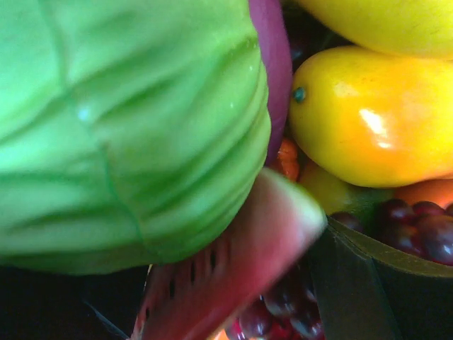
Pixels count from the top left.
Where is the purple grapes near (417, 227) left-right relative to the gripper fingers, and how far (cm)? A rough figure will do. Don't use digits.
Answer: Right by eight centimetres.
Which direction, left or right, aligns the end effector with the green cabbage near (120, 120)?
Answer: Left.
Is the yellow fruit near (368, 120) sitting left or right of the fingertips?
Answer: Right.
